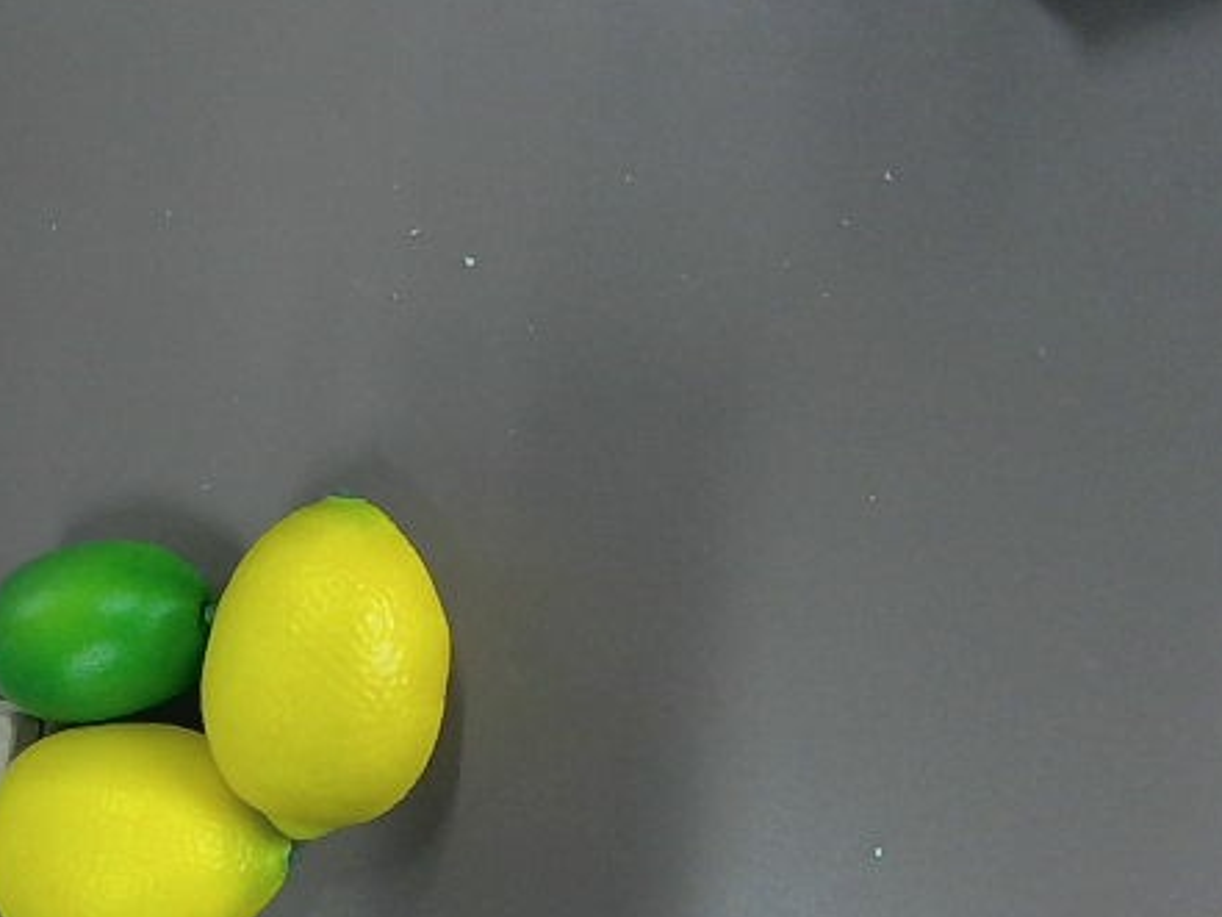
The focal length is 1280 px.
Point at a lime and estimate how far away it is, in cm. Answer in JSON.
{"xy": [92, 638], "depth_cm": 35.9}
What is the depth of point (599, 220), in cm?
36.9
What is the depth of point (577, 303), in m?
0.370
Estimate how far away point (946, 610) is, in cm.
34.1
